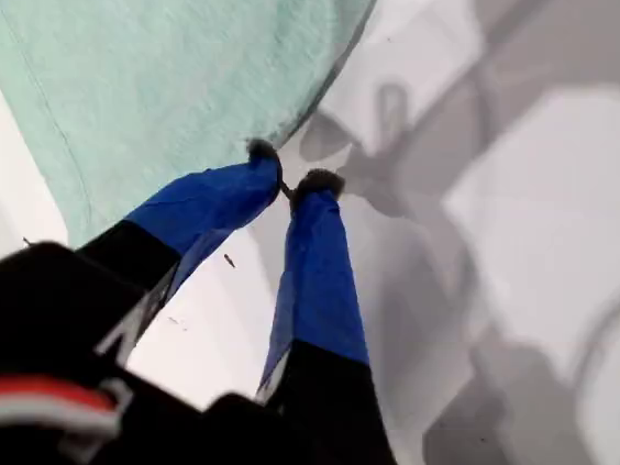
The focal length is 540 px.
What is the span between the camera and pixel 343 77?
0.18 m

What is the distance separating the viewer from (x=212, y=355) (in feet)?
0.80

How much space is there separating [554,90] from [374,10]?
0.194 ft

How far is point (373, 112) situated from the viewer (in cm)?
17.8

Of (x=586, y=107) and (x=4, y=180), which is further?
(x=4, y=180)

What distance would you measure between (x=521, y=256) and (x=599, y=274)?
0.02 meters

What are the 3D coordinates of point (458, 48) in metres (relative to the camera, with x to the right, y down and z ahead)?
(0.043, -0.053, 0.158)

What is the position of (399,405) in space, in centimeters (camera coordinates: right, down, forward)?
(3.2, 6.2, 19.6)

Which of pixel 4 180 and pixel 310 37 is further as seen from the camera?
pixel 4 180

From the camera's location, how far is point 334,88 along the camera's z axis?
0.18 meters

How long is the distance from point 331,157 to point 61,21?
0.502ft

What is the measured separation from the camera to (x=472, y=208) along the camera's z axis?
0.17m

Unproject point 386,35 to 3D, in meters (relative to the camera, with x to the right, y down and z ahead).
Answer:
(0.024, -0.061, 0.169)

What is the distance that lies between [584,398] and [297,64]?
0.450ft

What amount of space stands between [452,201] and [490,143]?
0.02 m

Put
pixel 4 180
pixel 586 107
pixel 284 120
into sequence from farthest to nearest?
pixel 4 180 > pixel 284 120 > pixel 586 107

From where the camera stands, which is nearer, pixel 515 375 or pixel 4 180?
pixel 515 375

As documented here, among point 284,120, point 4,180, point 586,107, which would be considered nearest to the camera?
point 586,107

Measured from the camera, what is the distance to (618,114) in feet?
0.46

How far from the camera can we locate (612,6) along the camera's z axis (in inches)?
5.37

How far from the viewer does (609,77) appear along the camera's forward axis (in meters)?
0.14

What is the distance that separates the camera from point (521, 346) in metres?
0.17

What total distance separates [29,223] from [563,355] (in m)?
0.28
